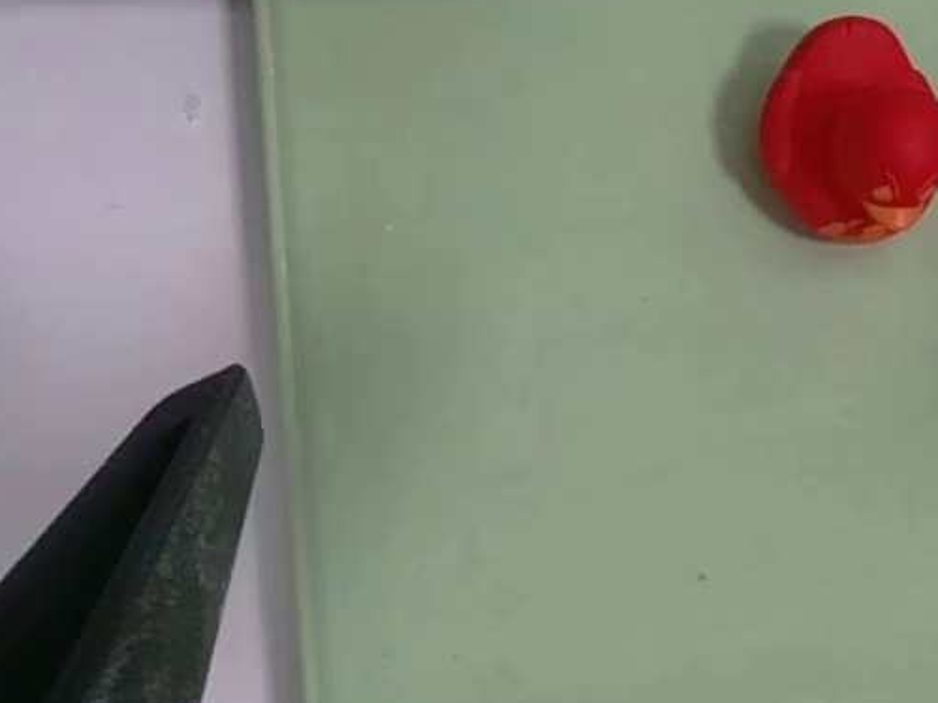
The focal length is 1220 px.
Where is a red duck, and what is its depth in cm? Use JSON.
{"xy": [852, 136], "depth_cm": 25.9}
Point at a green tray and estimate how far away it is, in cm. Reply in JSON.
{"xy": [668, 427], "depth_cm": 27.6}
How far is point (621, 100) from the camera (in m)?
0.285
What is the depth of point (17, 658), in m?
0.086
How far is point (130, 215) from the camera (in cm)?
25.9
